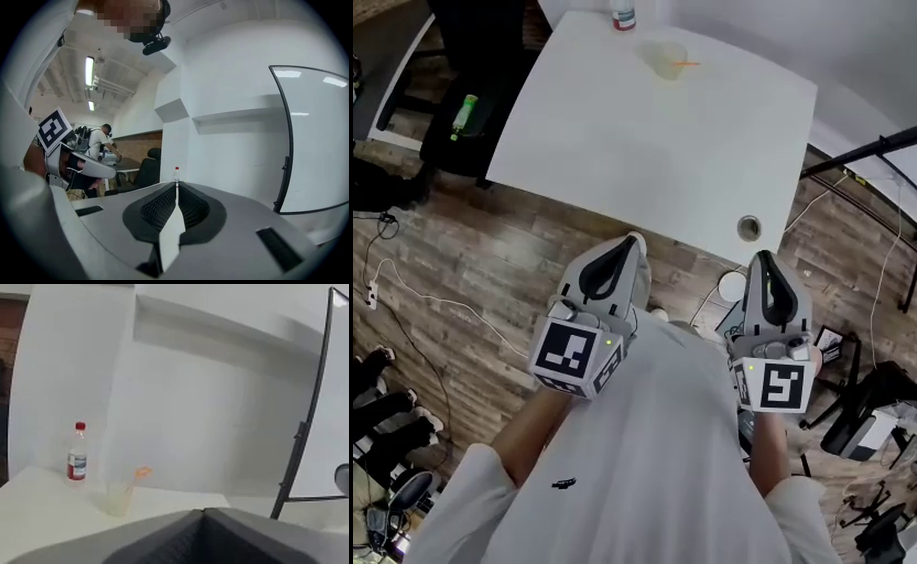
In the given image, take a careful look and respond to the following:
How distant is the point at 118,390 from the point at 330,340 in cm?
78.2

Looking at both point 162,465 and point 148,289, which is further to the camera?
point 162,465

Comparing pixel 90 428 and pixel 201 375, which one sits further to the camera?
pixel 201 375

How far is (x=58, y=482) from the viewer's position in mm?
572

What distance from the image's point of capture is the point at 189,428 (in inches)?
32.89

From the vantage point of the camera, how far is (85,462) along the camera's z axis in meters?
0.591

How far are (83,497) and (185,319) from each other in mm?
742

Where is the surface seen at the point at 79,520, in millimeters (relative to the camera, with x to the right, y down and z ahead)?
(-239, 241, 447)

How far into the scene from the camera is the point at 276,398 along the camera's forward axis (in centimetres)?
86.3

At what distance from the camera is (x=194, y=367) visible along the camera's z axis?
0.791m

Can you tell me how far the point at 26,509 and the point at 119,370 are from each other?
0.500 m

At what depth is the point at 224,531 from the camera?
85 millimetres

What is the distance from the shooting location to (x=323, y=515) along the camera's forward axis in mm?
996

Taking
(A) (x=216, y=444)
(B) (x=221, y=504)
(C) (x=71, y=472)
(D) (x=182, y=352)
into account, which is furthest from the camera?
(A) (x=216, y=444)

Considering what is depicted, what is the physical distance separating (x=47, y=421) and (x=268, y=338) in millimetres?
890

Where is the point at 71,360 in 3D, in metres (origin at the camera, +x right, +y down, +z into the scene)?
(-0.334, -0.200, 0.580)

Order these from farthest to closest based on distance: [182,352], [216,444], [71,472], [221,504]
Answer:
[216,444] → [182,352] → [221,504] → [71,472]

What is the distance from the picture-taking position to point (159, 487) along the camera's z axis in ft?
2.846

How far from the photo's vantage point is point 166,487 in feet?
2.860

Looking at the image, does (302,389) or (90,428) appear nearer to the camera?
(90,428)

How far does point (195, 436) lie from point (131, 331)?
496 mm

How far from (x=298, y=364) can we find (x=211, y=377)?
0.476 m

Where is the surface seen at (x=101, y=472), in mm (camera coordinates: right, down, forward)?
(-255, 172, 663)
